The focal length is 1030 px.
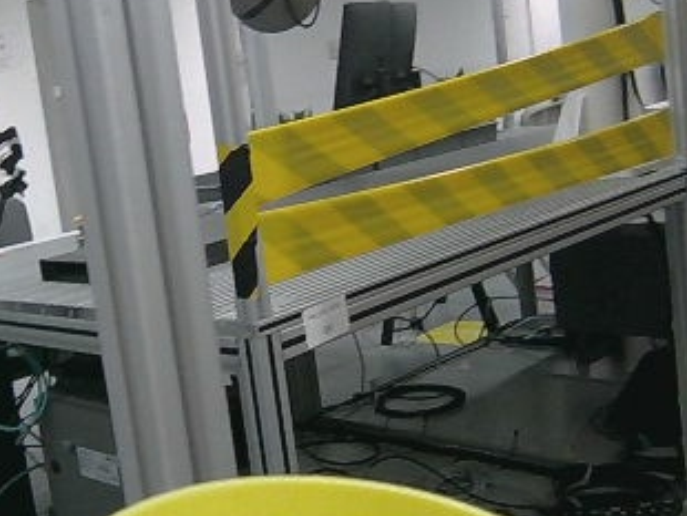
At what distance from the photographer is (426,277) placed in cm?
148.7

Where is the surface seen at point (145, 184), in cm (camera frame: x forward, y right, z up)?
(33.8, -6.6, 2.4)

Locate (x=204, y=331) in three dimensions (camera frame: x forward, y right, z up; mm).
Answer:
(354, -48, -25)

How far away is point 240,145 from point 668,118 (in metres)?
1.157

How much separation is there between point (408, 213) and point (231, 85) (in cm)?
38.5

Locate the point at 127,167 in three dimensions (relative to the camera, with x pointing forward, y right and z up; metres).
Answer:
(0.333, -0.071, 0.030)

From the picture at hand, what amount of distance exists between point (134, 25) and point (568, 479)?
219.1 cm

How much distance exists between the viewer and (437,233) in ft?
5.293

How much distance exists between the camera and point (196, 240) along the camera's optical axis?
35.1 centimetres

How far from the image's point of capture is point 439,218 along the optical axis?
155.3 cm

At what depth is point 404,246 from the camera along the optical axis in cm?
154.6

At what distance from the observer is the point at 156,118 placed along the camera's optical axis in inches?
13.38

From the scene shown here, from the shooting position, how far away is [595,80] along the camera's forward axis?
1883mm

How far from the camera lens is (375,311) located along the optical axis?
1.411 metres

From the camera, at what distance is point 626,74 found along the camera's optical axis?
2083 millimetres

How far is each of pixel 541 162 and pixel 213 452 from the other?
1468 mm
